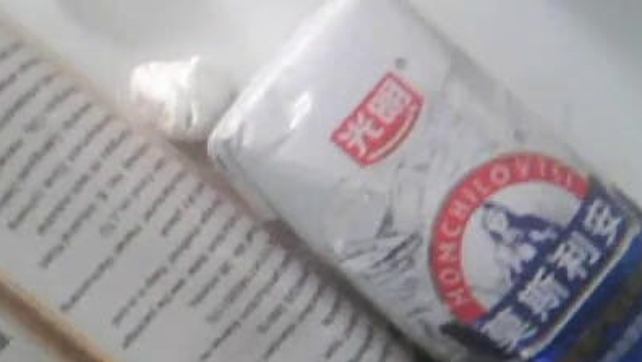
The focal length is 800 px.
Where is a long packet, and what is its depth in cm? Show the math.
Location: (422, 181)
Edge pixels: (399, 327), (563, 143)
Apparent size = √((563 - 399)² + (327 - 143)²) = 246 px
True size ≈ 4.5 cm
Distance from the camera = focal length × true size / apparent size = 800 × 4.5 / 246 = 14.6 cm
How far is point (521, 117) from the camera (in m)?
0.144
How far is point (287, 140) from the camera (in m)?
0.141
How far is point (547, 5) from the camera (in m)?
0.190
